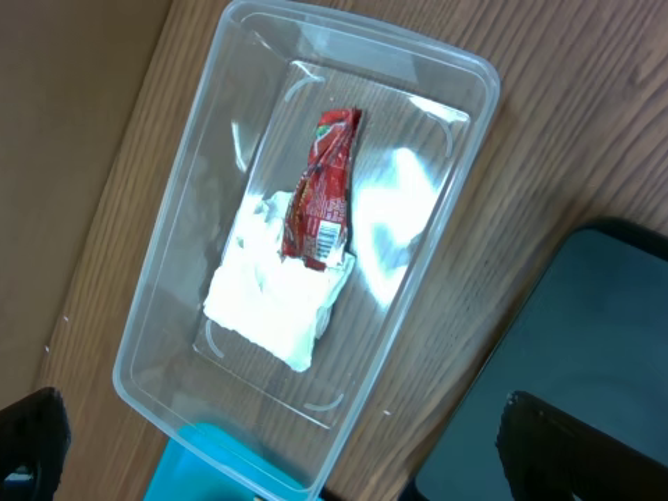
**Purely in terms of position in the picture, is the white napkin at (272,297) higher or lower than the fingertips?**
Higher.

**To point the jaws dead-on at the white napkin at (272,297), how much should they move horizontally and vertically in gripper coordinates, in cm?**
1.0 cm to the left, 13.5 cm down.

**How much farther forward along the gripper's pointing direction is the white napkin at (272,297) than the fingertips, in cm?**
Approximately 27.7 cm.

